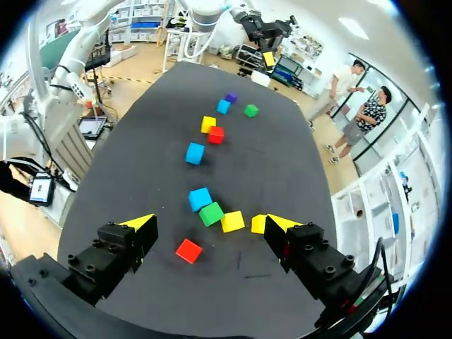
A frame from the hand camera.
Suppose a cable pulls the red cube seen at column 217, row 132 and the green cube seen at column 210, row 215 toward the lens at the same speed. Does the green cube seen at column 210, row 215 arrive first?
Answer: yes
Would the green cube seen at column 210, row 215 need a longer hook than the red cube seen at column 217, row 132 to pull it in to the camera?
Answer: no
